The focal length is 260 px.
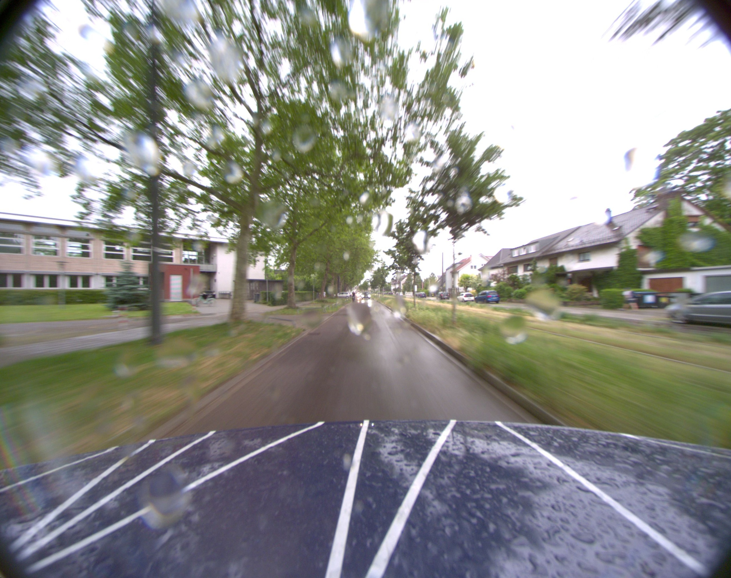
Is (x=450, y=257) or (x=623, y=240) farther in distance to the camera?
(x=623, y=240)

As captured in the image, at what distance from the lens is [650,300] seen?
771 inches

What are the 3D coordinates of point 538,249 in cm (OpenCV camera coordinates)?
(2505, -612, 3748)

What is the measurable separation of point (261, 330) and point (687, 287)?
32061mm

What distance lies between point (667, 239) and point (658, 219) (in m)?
2.12

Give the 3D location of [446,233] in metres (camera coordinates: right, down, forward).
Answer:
(3.19, -2.35, 10.36)

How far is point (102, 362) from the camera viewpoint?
5.63 metres

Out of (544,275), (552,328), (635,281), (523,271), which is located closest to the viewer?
(552,328)

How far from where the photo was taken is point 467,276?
54.8 meters

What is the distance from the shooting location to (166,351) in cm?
672

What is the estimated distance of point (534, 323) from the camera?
43.9ft

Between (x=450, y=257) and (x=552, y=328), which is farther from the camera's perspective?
(x=552, y=328)

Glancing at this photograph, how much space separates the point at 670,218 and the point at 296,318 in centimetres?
3501

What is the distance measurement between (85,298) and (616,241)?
47505 millimetres

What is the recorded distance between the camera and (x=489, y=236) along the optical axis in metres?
8.88

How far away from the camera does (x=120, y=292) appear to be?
57.8 ft

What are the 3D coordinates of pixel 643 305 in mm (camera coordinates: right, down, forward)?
(21305, 1032, 19754)

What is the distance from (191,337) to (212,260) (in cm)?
3446

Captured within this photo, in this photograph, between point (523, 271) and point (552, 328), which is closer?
point (552, 328)

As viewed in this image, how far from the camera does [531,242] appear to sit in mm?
45827

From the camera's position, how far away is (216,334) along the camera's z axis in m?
8.99

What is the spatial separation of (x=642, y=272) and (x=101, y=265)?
183 ft

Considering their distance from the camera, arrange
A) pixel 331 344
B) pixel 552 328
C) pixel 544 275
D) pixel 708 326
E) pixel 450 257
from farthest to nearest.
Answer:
pixel 544 275
pixel 708 326
pixel 552 328
pixel 450 257
pixel 331 344
